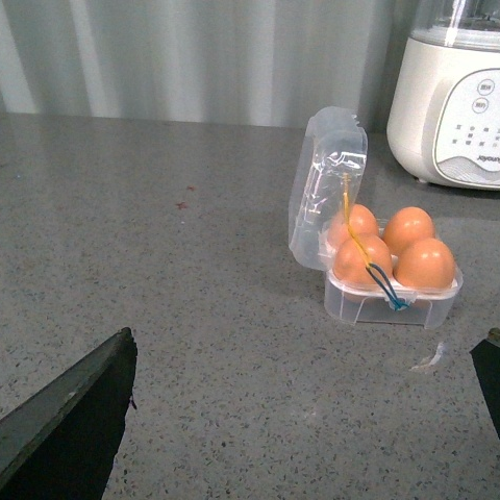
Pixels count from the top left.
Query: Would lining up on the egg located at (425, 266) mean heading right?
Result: Yes.
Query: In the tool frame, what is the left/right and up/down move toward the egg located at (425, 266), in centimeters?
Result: It's 10.1 cm right and 8.2 cm down in the gripper's frame.
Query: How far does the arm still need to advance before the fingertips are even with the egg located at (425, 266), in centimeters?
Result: Around 17.0 cm forward.
